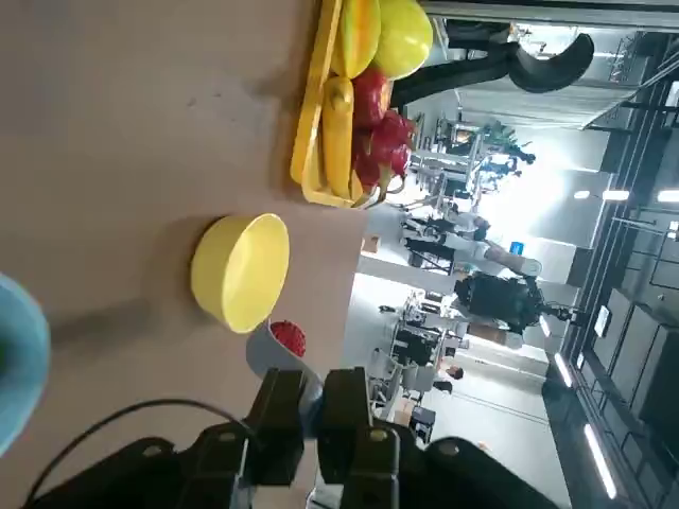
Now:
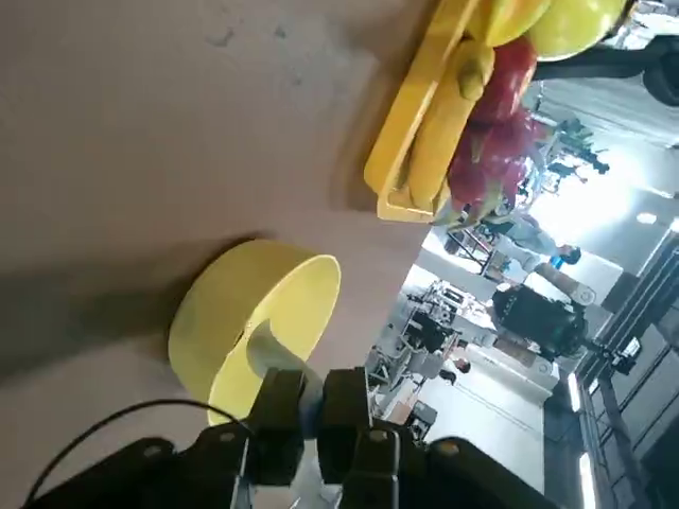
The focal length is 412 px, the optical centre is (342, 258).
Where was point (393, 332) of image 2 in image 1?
[381, 356]
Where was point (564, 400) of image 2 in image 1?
[558, 380]
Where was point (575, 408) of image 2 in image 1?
[569, 385]
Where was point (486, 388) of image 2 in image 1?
[483, 389]
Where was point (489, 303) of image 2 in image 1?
[454, 296]
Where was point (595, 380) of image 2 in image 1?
[580, 354]
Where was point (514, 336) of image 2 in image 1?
[483, 320]
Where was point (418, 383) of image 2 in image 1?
[417, 399]
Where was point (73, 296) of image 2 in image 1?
[139, 240]
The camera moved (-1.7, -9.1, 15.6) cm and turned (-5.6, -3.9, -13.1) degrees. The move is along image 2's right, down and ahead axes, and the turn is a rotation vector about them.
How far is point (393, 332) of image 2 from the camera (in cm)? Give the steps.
In image 1: (381, 356)
Lens distortion: small
With the camera's turn undone = (381, 356) rotated by (5.6, 3.9, 13.1) degrees = (390, 324)
Disparity in y = 324 − 332 = -8 px, too small to triangulate
Estimated depth ≈ 552.5 cm
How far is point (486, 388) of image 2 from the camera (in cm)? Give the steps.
In image 1: (483, 389)
Lens distortion: small
With the camera's turn undone = (483, 389) rotated by (5.6, 3.9, 13.1) degrees = (481, 380)
Disparity in y = 380 − 388 = -8 px, too small to triangulate
Estimated depth ≈ 639.7 cm
